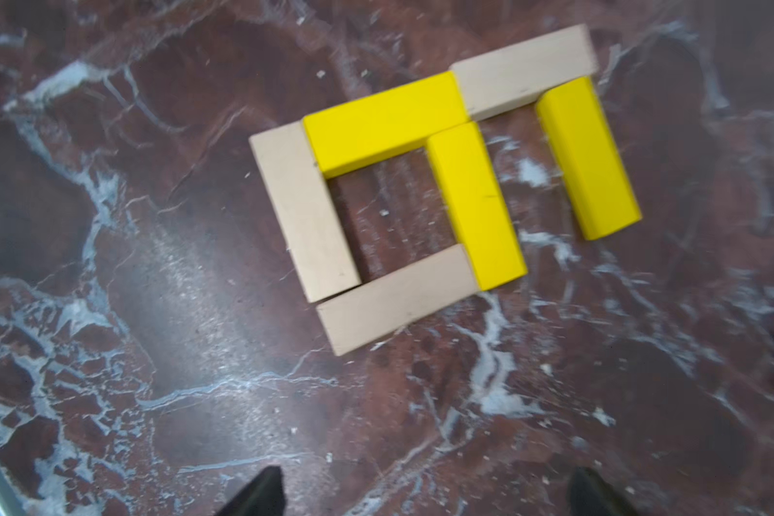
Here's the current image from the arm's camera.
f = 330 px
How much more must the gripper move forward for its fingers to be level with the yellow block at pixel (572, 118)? 16.4 cm
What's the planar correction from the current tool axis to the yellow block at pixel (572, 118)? right: 9.0 cm, up: 8.7 cm
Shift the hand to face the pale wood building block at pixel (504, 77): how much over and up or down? right: 4.6 cm, up: 10.7 cm
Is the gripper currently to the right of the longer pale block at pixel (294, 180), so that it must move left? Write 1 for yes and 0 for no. 1
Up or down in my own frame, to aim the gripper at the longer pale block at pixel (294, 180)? up
